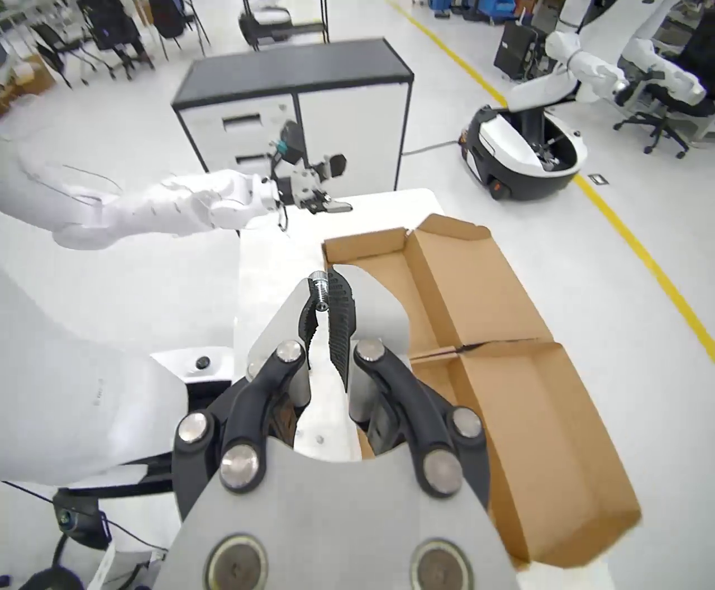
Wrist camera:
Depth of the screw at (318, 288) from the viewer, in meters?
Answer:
0.123 m
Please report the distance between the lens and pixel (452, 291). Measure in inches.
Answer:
23.0 in
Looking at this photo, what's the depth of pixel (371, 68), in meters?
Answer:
0.808 m
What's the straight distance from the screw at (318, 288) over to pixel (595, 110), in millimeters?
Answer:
3584 mm
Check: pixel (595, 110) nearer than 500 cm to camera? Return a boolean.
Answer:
true
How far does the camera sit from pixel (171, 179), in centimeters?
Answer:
49.4 cm
